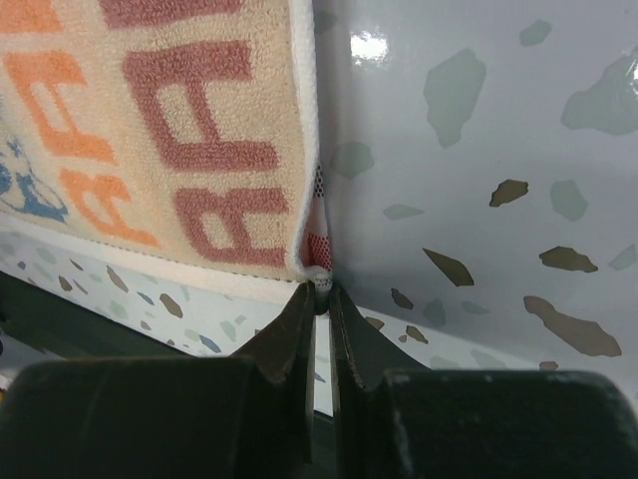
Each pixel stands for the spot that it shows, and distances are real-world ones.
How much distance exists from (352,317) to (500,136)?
58 mm

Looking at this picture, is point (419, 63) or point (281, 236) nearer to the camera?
point (419, 63)

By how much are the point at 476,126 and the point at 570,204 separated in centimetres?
3.0

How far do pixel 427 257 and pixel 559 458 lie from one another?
0.095 meters

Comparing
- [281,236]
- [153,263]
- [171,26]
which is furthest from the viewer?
[153,263]

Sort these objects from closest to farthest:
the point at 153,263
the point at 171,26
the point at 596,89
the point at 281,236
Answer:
the point at 596,89 → the point at 171,26 → the point at 281,236 → the point at 153,263

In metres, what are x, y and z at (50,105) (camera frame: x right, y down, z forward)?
(-0.100, -0.051, 0.140)

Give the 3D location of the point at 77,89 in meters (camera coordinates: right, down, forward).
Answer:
(-0.083, -0.052, 0.129)

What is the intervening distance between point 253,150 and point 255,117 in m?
0.011

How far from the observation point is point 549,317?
0.116m

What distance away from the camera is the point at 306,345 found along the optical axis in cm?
9.3

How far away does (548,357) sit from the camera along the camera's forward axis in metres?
0.126

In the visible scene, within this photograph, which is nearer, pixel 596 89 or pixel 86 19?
pixel 596 89

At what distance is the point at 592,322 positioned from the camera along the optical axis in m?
0.111

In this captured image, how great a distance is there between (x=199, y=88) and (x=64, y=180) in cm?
9.8

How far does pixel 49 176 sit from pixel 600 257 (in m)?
0.207

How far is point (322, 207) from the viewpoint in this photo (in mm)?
124

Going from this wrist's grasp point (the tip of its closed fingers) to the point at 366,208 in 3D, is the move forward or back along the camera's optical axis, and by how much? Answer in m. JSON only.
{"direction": "back", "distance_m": 0.029}

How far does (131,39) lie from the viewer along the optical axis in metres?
0.107

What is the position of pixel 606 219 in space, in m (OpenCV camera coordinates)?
(0.066, -0.006, 0.092)

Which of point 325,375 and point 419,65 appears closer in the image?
point 419,65

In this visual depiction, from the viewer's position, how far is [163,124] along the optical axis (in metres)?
0.121

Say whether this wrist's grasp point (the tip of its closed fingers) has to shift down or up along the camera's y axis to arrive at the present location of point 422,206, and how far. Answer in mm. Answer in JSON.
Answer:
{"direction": "up", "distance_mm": 29}

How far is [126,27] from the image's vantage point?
10.6 centimetres

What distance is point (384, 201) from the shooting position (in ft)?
0.380

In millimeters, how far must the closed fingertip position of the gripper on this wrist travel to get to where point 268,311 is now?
42

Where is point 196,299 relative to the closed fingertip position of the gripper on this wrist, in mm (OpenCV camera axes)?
(-66, 10, 54)
